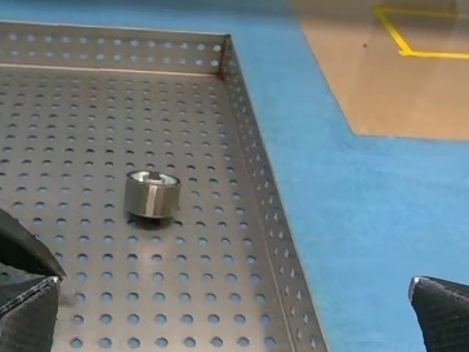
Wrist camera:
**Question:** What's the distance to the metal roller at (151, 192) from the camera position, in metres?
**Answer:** 0.317 metres

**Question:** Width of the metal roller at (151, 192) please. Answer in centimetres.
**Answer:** 3.4 centimetres

